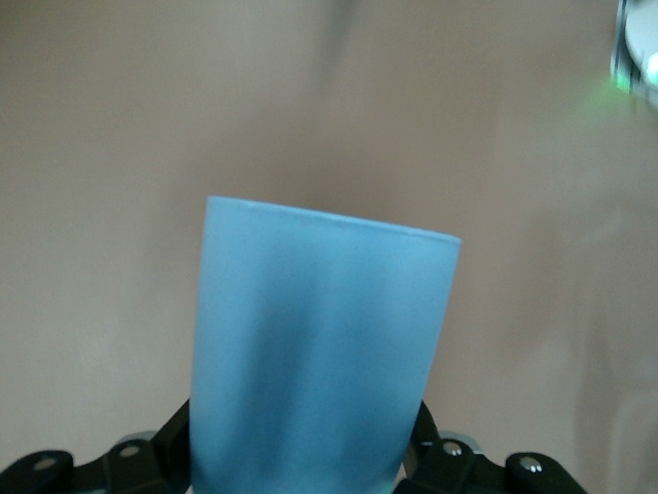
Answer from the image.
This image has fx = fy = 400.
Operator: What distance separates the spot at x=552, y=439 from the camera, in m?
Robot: About 0.530m
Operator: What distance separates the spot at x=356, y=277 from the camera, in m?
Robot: About 0.090m
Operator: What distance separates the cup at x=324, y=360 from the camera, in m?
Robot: About 0.095m
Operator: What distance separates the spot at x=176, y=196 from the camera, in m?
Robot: About 0.427m
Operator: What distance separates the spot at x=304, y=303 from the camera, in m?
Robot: About 0.091m
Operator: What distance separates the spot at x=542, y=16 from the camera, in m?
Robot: About 0.643m
